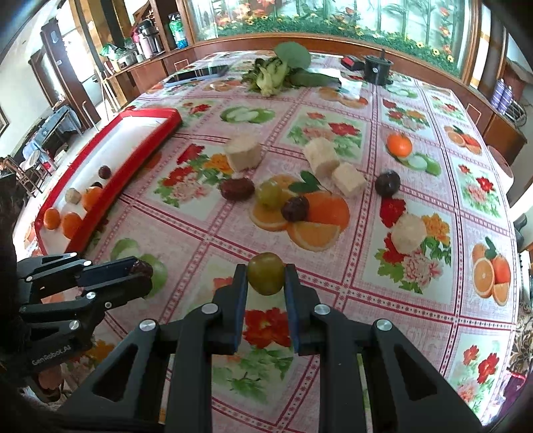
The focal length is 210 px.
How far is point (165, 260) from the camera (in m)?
0.17
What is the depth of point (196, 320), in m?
0.07
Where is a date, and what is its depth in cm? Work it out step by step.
Location: (237, 189)
Endpoints: (220, 190), (255, 188)
Size in pixels = sqrt((255 - 220)^2 + (190 - 188)^2) = 35 px
Actual size: about 3.2 cm
Distance from the camera = focal length * actual size / size in pixels = 210 * 3.2 / 35 = 19.2 cm
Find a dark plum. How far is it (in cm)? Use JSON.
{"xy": [387, 182], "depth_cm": 16.5}
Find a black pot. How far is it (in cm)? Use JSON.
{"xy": [376, 68], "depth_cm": 29.0}
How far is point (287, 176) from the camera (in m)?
0.20
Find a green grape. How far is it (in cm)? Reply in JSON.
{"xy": [266, 273], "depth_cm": 10.9}
